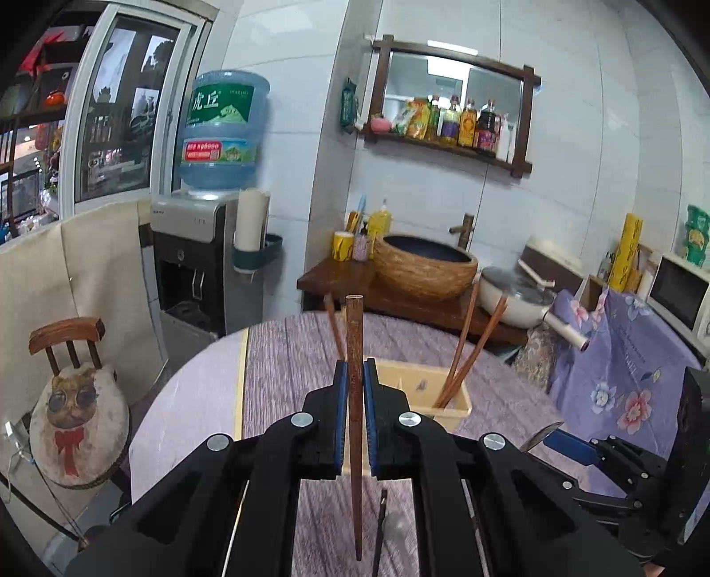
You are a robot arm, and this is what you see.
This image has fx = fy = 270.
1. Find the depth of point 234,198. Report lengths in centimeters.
68.1 centimeters
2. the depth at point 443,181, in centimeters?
106.0 centimeters
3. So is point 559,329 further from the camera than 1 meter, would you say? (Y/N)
N
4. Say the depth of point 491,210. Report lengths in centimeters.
104.9 centimeters
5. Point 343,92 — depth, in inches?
29.9 inches
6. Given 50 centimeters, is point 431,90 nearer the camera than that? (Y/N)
N
